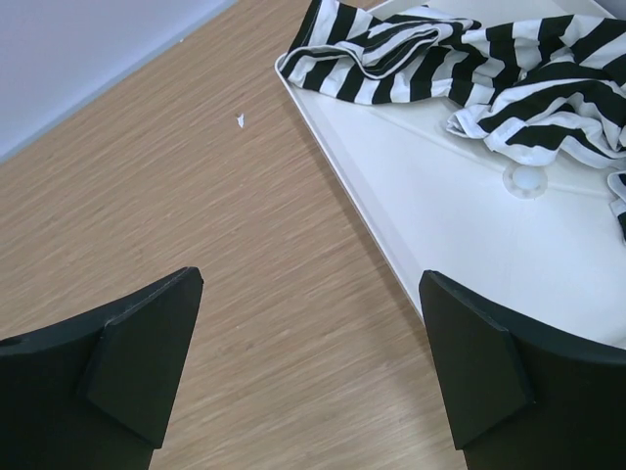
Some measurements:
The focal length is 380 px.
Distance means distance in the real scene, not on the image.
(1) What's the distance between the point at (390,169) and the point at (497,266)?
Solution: 12.7 cm
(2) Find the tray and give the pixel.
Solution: (460,245)
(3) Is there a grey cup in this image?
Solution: no
